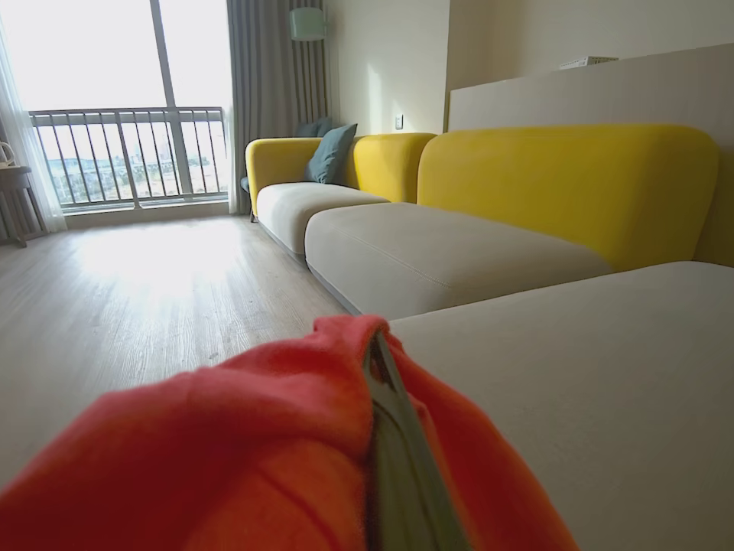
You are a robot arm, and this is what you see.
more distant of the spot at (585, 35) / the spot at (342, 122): The spot at (342, 122)
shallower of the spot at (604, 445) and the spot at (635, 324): The spot at (604, 445)
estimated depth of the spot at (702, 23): 1.29 m
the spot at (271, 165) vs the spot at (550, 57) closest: The spot at (550, 57)
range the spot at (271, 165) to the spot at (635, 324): 2.68 m
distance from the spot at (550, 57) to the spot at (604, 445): 2.08 m
